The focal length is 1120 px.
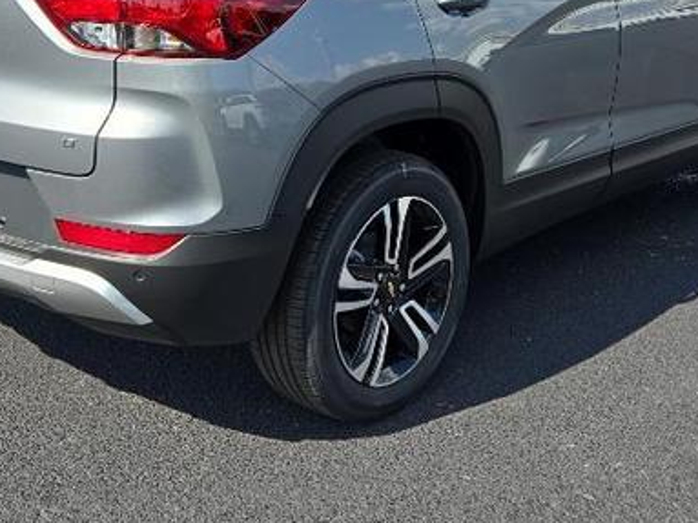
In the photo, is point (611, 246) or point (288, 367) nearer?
point (288, 367)

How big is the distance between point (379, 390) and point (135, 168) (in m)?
1.03

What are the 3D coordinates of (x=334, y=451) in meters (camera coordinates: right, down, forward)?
(-0.04, 0.50, 3.07)

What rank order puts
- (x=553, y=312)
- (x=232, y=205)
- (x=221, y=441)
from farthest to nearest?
(x=553, y=312)
(x=221, y=441)
(x=232, y=205)

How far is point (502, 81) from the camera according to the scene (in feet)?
10.8

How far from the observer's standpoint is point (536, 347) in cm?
369

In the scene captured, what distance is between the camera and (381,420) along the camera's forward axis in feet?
10.6

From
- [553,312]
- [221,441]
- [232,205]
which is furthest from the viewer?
[553,312]

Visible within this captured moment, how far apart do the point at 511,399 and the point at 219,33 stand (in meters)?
1.46

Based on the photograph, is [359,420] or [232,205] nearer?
[232,205]

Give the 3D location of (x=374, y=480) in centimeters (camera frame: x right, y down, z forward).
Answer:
(6, 55, 294)

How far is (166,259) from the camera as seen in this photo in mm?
2602

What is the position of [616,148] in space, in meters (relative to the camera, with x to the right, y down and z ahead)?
(0.93, -0.40, 3.92)

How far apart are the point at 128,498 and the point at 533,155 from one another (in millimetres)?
1609

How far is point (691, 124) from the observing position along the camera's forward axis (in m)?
4.39

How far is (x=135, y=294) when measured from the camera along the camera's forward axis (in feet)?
8.65

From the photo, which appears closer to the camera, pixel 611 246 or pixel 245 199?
pixel 245 199

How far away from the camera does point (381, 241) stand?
3097 mm

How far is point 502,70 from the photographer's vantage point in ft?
10.7

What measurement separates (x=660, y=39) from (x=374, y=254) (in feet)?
5.28

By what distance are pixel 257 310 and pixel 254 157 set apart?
401 mm

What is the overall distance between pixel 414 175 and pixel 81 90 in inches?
37.8

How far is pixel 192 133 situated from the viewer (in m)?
2.52
